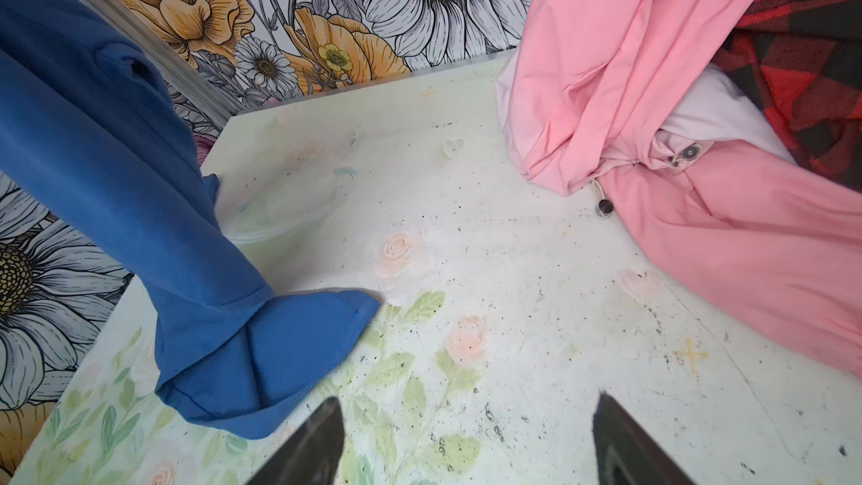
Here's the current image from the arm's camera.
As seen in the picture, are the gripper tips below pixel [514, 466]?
No.
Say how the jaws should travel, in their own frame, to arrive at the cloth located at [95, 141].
25.9 cm to the left, 2.9 cm up and 17.7 cm forward.
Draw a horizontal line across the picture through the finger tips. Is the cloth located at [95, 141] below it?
No.
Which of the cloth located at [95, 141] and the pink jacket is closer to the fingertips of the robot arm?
The pink jacket.
